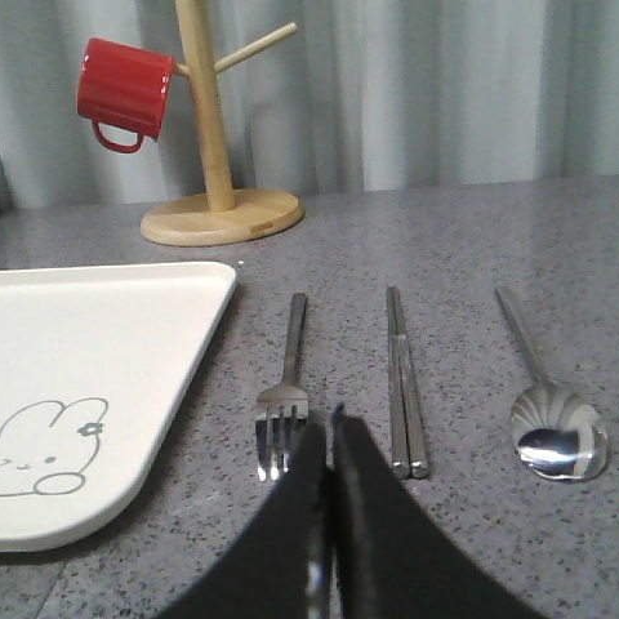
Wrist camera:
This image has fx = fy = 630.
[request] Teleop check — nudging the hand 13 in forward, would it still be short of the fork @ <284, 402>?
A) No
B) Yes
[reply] A) No
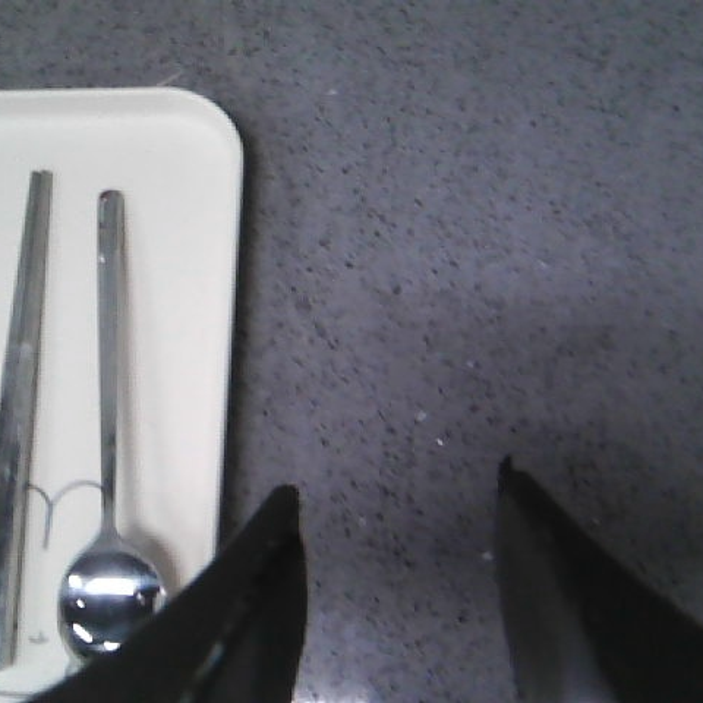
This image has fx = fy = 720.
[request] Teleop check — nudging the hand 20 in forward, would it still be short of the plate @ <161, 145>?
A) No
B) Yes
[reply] A) No
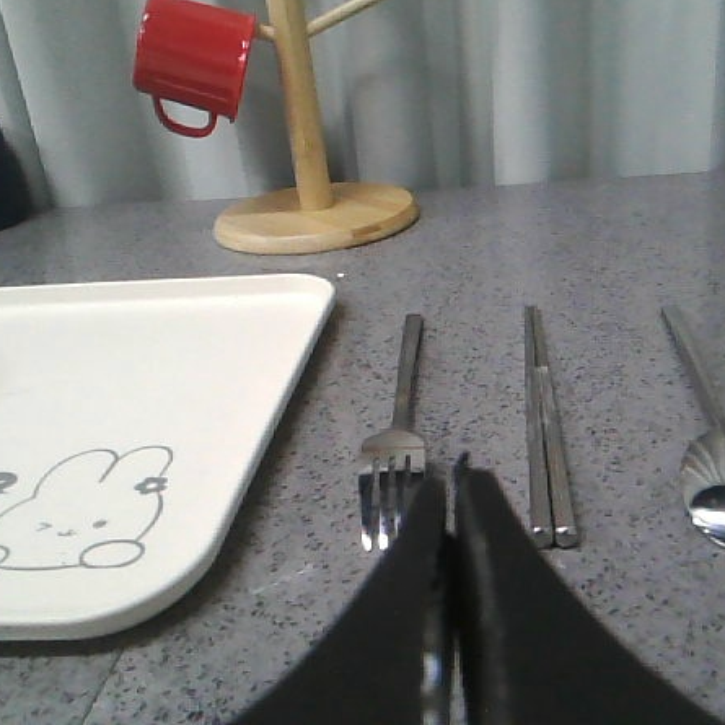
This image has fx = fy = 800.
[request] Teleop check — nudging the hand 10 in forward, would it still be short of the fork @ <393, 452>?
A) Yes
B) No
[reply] B) No
